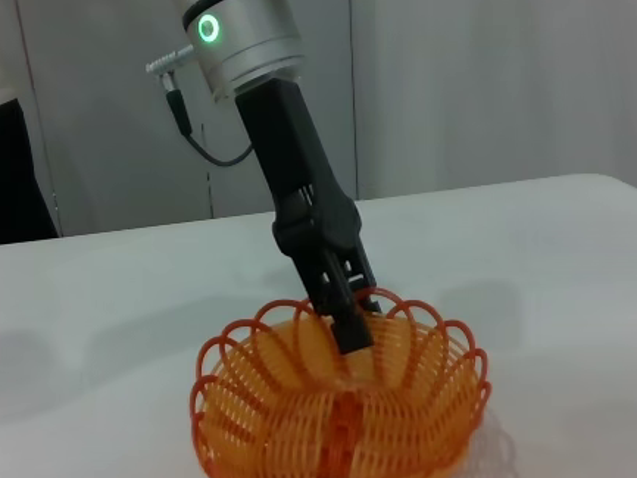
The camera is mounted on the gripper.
Along the viewing direction, how far away is the point at (358, 47) (inches)? Roughly 69.3 in from the viewpoint.
Along the viewing direction, how far away is the point at (28, 358) (inches)? Roughly 21.8 in from the viewpoint.
Along the viewing direction, how far away is the point at (380, 397) (inches)? Roughly 18.0 in from the viewpoint.
Along the viewing direction, how far away is the point at (550, 466) (inches)? Roughly 17.3 in from the viewpoint.
Along the viewing direction, how far away is the point at (166, 131) (inches)? Roughly 70.7 in from the viewpoint.
Along the viewing direction, how far away is the point at (183, 443) (inches)? Roughly 18.3 in from the viewpoint.
How far does the camera sit from the point at (547, 96) (inches)? Approximately 41.2 in.
